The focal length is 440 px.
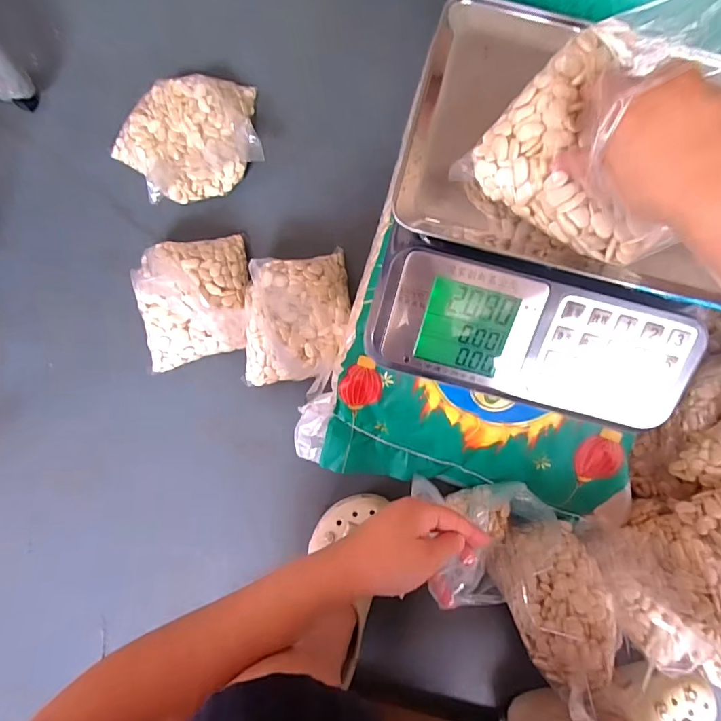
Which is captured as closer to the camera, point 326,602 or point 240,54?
point 326,602

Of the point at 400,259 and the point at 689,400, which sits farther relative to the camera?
the point at 689,400

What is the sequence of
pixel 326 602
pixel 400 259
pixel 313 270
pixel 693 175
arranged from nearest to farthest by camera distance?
1. pixel 693 175
2. pixel 326 602
3. pixel 400 259
4. pixel 313 270

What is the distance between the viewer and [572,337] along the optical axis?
1.396 feet

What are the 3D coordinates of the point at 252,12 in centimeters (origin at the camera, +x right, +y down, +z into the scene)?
(-17.6, -56.8, 71.2)

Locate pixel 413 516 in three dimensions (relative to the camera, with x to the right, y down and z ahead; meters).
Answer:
(0.044, 0.131, 0.367)

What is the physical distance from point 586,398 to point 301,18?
739 mm

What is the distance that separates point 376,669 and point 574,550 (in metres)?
0.328

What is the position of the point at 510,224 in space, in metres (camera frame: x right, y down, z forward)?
(0.139, -0.127, 0.406)

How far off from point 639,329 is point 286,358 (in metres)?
0.402

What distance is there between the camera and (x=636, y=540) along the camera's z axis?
518 mm

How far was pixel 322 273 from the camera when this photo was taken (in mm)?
604

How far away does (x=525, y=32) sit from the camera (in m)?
0.395

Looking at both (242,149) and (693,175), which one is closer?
(693,175)

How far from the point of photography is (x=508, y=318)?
43.1cm

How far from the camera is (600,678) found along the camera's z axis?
0.520m

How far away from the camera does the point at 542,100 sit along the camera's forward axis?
340mm

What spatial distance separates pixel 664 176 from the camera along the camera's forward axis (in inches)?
9.86

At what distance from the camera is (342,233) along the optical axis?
2.205 ft

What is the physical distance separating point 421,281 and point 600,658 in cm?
50.1

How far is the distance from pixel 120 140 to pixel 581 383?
2.272ft

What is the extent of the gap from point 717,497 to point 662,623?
0.188m

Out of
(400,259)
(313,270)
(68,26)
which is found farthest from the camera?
(68,26)
